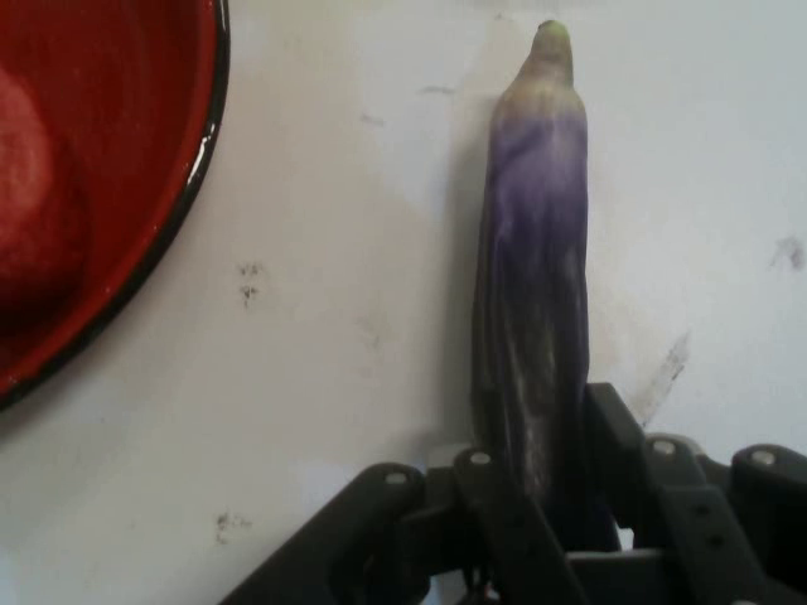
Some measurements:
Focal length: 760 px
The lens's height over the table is 0.237 m.
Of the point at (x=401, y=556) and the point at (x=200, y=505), the point at (x=200, y=505) is lower.
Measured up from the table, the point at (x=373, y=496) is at 0.105 m.
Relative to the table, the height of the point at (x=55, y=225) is 0.046 m.
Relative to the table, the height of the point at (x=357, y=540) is 0.116 m.
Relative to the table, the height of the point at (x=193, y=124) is 0.034 m.
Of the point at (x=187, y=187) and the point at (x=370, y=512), the point at (x=370, y=512) is higher.
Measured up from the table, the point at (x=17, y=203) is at 0.056 m.
